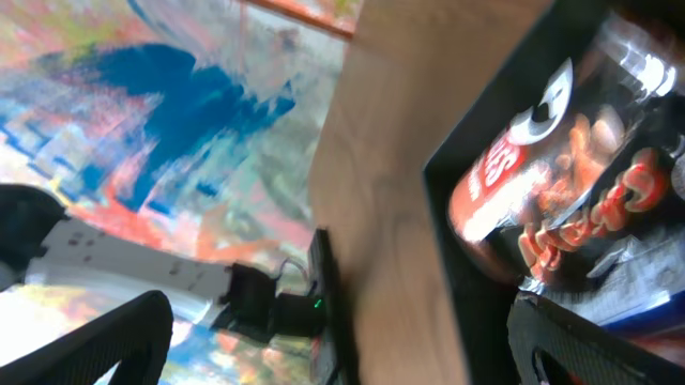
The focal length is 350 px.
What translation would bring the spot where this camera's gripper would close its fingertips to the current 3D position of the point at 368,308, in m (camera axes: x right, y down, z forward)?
(0.036, 0.106, 0.321)

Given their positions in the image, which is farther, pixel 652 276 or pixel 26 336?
pixel 26 336

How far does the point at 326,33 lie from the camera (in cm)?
86.3

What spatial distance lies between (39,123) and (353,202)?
34.54 inches

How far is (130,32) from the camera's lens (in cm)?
81.2

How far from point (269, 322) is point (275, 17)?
27.78 inches

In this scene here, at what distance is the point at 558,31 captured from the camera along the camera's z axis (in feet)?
0.440

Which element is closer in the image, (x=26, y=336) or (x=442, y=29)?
(x=442, y=29)

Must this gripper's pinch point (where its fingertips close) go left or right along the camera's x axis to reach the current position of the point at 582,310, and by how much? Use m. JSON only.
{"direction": "right", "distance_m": 0.077}

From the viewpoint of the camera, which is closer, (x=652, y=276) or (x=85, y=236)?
(x=652, y=276)

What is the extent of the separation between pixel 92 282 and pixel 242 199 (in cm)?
68.9

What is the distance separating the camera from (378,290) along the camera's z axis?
15.77 inches

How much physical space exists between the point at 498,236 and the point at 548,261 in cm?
1.9

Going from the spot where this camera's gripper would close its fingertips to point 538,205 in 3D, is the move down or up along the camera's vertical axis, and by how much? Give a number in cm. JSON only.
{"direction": "up", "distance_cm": 2.9}

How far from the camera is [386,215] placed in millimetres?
422

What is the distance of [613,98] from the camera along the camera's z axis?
0.348 feet

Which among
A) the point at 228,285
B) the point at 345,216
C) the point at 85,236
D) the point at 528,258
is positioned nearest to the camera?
the point at 528,258

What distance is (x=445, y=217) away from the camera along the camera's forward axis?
17.5 cm

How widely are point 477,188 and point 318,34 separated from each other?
31.93 inches

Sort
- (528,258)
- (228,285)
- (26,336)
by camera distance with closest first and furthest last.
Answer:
1. (528,258)
2. (228,285)
3. (26,336)

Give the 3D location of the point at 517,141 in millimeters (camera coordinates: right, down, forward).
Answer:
(71, -20, 138)

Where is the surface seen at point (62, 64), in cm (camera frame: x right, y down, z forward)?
(-66.4, -30.3, 82.6)

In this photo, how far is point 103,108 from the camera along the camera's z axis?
88.1 centimetres

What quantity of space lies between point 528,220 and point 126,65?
3.208 ft

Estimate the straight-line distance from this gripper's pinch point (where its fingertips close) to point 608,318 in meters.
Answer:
0.080

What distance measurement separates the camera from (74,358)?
6.2 cm

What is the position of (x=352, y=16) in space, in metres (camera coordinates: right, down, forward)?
(0.033, -0.429, 0.851)
